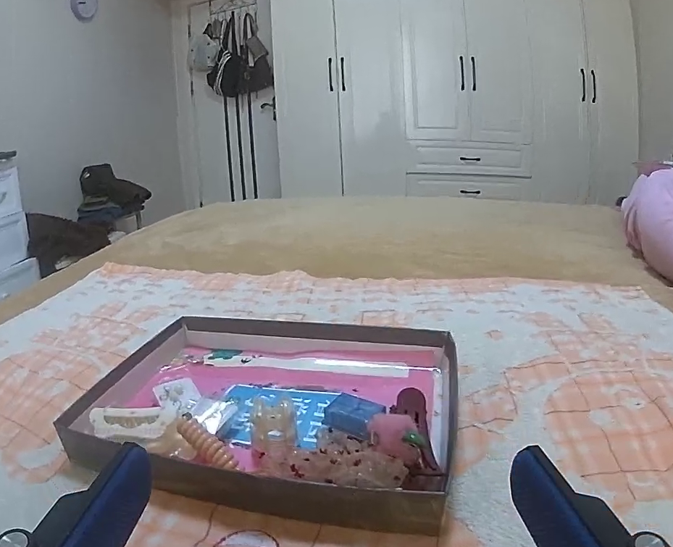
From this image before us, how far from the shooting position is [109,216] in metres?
2.16

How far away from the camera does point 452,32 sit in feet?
7.81

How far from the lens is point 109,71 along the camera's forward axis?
2411mm

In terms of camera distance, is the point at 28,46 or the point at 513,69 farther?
the point at 513,69

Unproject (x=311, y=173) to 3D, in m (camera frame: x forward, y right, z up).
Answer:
(2.772, -0.158, 0.634)

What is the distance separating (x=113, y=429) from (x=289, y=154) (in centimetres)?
262.8

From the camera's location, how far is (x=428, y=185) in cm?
268.0

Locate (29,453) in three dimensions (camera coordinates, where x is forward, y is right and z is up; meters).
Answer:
(0.297, -0.270, -0.148)

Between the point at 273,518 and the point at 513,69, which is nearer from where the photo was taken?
the point at 273,518

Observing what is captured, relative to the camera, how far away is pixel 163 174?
3.17 m

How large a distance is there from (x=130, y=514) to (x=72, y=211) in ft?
8.56

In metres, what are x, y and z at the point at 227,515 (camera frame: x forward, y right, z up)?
(0.256, -0.073, -0.158)

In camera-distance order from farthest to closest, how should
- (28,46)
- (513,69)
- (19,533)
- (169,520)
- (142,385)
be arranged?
(513,69) → (28,46) → (142,385) → (169,520) → (19,533)

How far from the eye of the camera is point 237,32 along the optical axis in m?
3.00

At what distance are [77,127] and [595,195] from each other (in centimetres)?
317.4

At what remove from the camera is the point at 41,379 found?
416mm

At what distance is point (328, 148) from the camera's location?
2715mm

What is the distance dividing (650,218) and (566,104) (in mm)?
2049

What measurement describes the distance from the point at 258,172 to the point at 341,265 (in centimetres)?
271.0

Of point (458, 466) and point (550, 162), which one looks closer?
point (458, 466)

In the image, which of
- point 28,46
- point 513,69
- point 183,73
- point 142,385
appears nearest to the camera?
point 142,385

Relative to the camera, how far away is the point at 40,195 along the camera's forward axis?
1.94 meters

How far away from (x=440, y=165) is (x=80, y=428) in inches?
102.12
